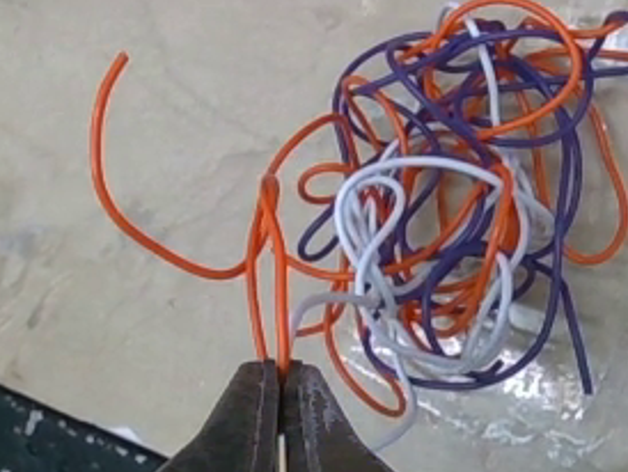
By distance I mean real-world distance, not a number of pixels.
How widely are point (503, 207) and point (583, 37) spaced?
0.055 meters

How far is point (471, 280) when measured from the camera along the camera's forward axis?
20.1 cm

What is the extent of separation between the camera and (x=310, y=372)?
0.452ft

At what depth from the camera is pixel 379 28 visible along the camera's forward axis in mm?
251

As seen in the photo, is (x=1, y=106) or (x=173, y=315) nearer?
(x=173, y=315)

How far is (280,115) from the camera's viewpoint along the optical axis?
0.268 m

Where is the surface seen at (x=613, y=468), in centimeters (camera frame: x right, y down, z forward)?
(7.2, 5.6, 21.5)

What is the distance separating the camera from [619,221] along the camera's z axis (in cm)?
21.5

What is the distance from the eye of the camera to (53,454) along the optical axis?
0.316 m

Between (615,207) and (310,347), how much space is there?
93 mm

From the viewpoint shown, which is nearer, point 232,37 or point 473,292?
point 473,292

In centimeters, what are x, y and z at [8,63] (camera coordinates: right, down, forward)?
(-11.4, -6.4, 33.5)

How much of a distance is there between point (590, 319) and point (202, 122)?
13.3cm

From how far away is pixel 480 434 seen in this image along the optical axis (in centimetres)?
23.4

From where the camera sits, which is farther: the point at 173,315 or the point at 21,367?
the point at 21,367

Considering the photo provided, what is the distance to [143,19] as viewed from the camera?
29.8cm

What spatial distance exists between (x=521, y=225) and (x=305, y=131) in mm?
85

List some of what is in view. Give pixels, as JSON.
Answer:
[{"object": "orange strand", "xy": [267, 276]}]
